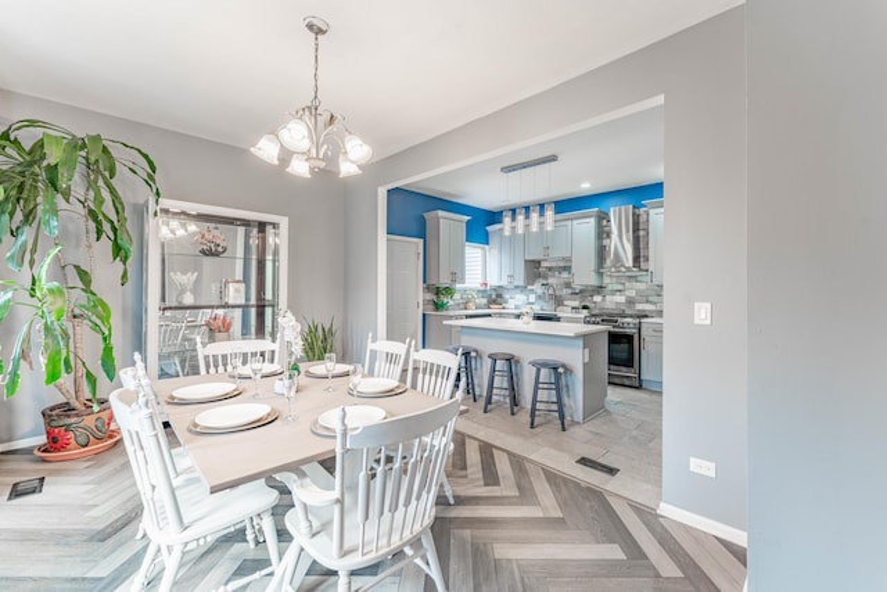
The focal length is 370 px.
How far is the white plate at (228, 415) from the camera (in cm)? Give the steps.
Edge pixels: (194, 423), (272, 410)
True size ≈ 33.6 cm
Apparent size = sqrt((272 - 194)^2 + (423 - 410)^2) = 79 px
Depth = focal length * true size / apparent size = 370 * 33.6 / 79 = 157.4 cm
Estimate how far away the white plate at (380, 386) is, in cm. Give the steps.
Edge pixels: (356, 384), (400, 384)
True size ≈ 24.2 cm
Apparent size = 400 - 356 = 44 px
Depth = focal length * true size / apparent size = 370 * 24.2 / 44 = 203.5 cm
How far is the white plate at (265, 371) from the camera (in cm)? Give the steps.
Edge pixels: (236, 371), (282, 369)
True size ≈ 28.1 cm
Apparent size = sqrt((282 - 236)^2 + (371 - 369)^2) = 46 px
Depth = focal length * true size / apparent size = 370 * 28.1 / 46 = 226.0 cm
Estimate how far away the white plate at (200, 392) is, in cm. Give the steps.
Edge pixels: (170, 396), (238, 391)
True size ≈ 35.0 cm
Apparent size = sqrt((238 - 170)^2 + (396 - 391)^2) = 68 px
Depth = focal length * true size / apparent size = 370 * 35.0 / 68 = 190.4 cm
